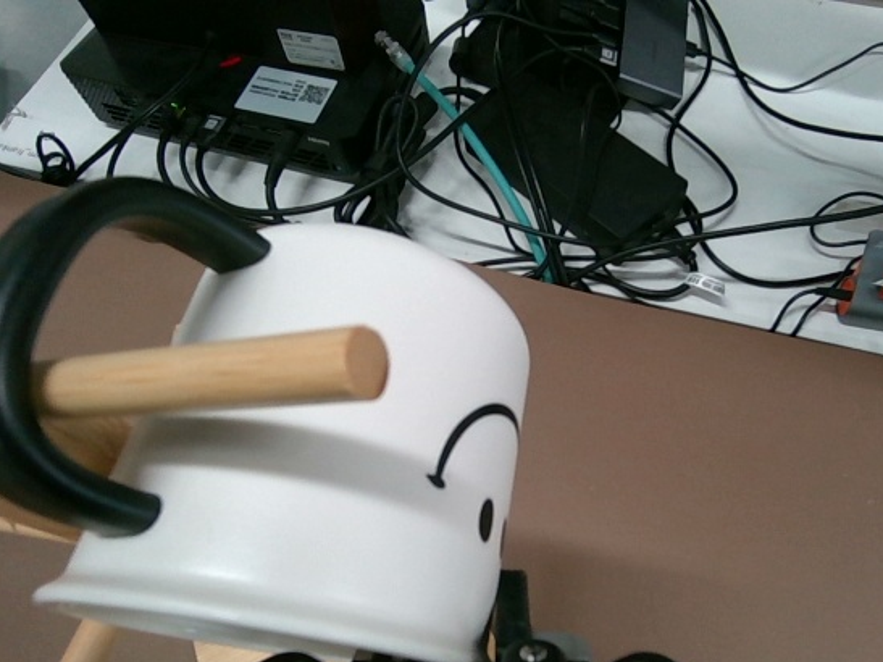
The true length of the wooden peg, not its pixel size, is 2.0 inches.
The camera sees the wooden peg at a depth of 3.3 inches.
